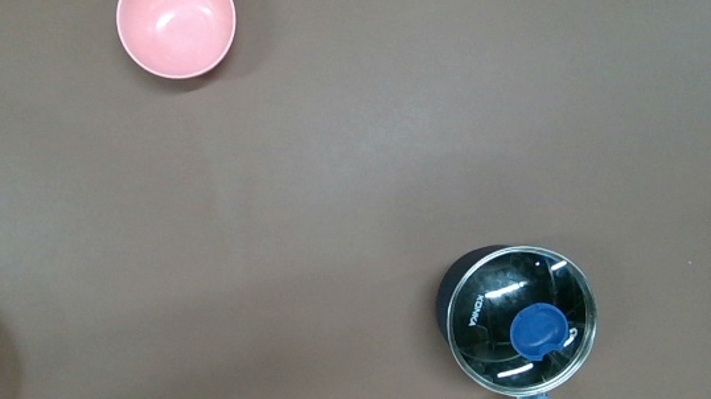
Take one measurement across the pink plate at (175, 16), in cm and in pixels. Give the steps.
Actual size ≈ 13.8 cm
Opposite edges: (116, 19), (235, 19)
Size in pixels = 235 − 116 = 119 px
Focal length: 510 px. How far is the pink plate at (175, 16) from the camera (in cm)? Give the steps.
Distance = focal length × actual size ÷ size in pixels = 510 × 13.8 ÷ 119 = 59.1 cm
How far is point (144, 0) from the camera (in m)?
0.605
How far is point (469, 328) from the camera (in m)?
0.573
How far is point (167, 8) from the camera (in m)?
0.617
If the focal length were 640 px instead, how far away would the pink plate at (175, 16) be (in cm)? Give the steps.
Distance = focal length × actual size ÷ size in pixels = 640 × 13.8 ÷ 119 = 74.2 cm
